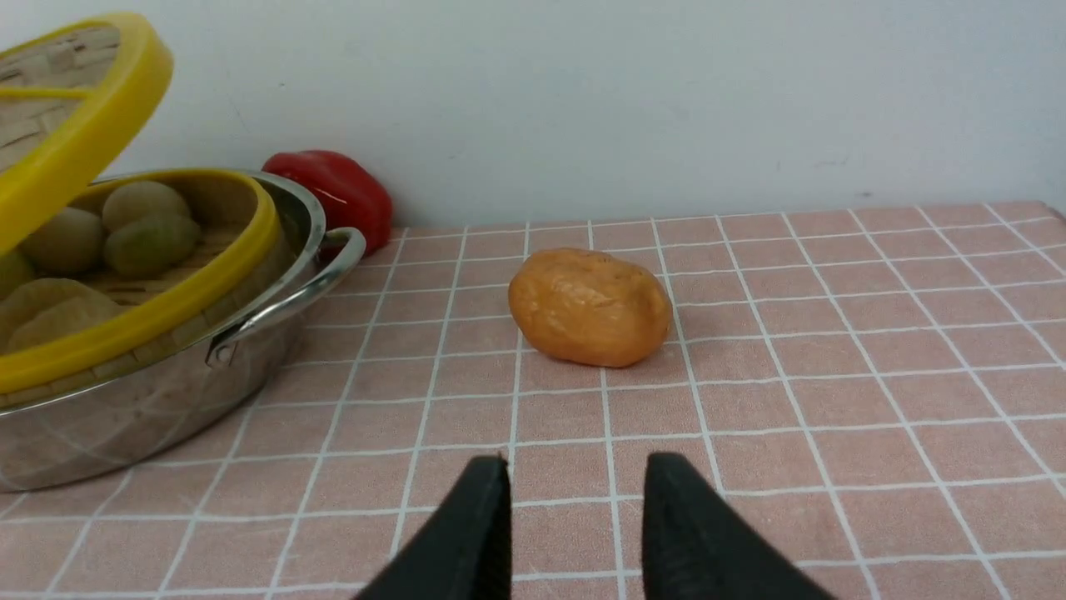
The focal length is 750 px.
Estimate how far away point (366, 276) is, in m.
0.531
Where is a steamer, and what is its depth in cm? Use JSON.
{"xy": [179, 292], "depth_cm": 35.7}
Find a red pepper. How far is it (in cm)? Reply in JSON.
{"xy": [337, 192], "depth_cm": 51.9}
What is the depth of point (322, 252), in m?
0.432
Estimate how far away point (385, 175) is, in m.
0.571
